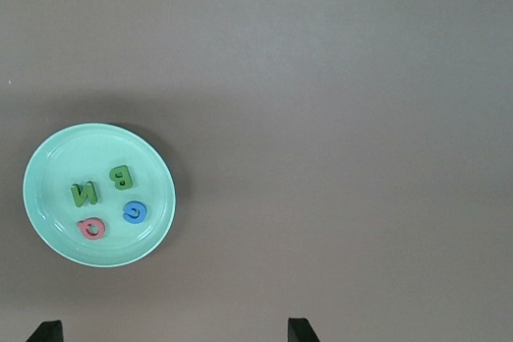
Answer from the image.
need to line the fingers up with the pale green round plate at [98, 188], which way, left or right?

left

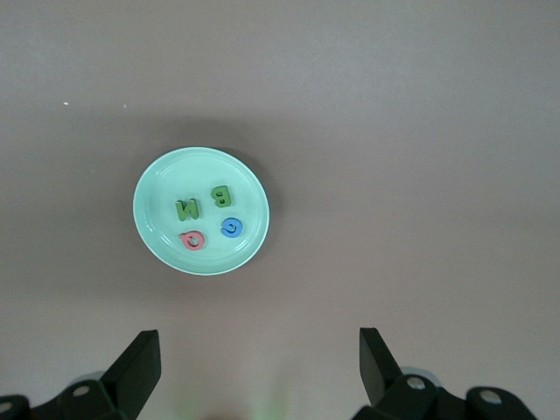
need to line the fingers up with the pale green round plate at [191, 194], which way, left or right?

left

